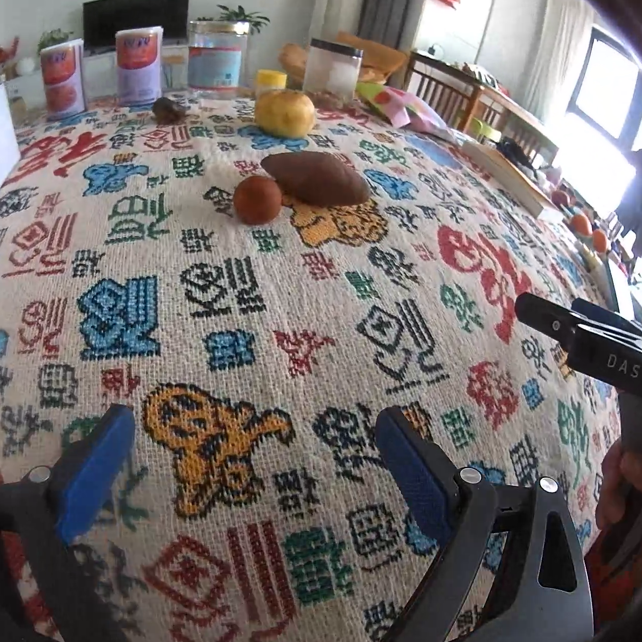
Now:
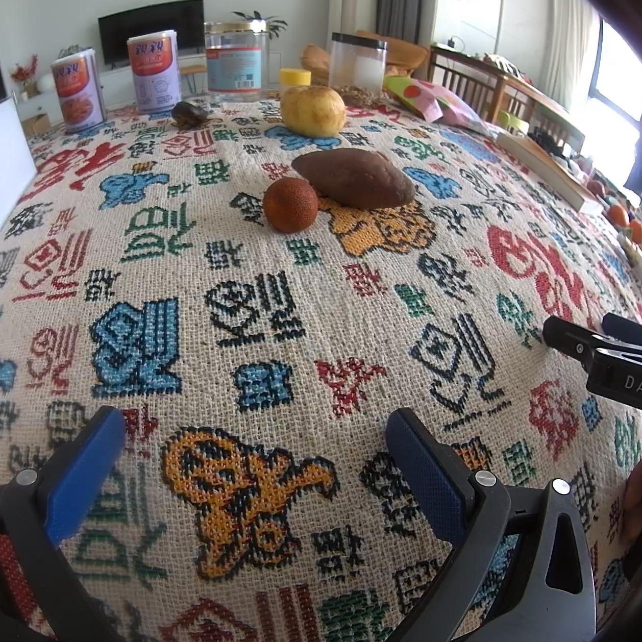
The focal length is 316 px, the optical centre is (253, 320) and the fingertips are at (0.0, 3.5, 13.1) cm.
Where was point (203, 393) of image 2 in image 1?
[178, 355]
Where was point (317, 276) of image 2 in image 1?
[278, 262]
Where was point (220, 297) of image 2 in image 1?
[193, 277]
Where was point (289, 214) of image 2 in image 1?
[255, 208]
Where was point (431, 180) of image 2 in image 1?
[390, 182]
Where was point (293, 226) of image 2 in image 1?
[259, 218]
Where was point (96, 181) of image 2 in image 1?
[80, 169]
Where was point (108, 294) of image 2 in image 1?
[94, 272]
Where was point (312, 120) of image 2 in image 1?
[283, 122]
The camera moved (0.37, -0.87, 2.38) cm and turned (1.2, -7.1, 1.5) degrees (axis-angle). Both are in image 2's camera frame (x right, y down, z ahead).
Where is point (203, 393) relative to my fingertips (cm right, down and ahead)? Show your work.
Same point in image 1: (178, 355)
Lens distortion: small
Without the rotation = (178, 355) rotated by (-1.2, 7.1, -1.5) degrees = (219, 362)
Shift in y = 362 - 393 = -31 px
Pixels from centre = 362 - 320 = 42 px
Depth = (focal length * move down - pixels from centre * move ahead) / shift = (316 * (-0.87) - 42 * 2.38) / (-31) = (-274.92 - 99.96) / (-31) = -374.88 / (-31) = 12.1 cm
Right of the camera = (x - centre x) * depth / focal length = (203 - 253) * 12.1 / 316 = -1.9 cm
Down from the camera = (y - centre y) * depth / focal length = (393 - 320) * 12.1 / 316 = 2.8 cm
Offset = (right, down, depth) - fingertips = (-1.9, 2.8, 12.1) - (0.0, 3.5, 13.1) = (-1.9, -0.7, -1.0) cm
Is that point where the fingertips would close? yes
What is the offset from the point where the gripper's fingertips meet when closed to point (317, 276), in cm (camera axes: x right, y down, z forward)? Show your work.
Same point in image 1: (278, 262)
Lens distortion: small
Without the rotation = (278, 262) rotated by (-1.2, 7.1, -1.5) degrees = (316, 267)
Shift in y = 267 - 276 = -9 px, too small to triangulate
Depth by eye ~ 15.7 cm
Right of the camera = (x - centre x) * depth / focal length = (317 - 253) * 15.7 / 316 = 3.2 cm
Down from the camera = (y - centre y) * depth / focal length = (276 - 320) * 15.7 / 316 = -2.2 cm
Offset = (right, down, depth) - fingertips = (3.2, -2.2, 15.7) - (0.0, 3.5, 13.1) = (3.2, -5.7, 2.6) cm
Is that point where the fingertips would close? no
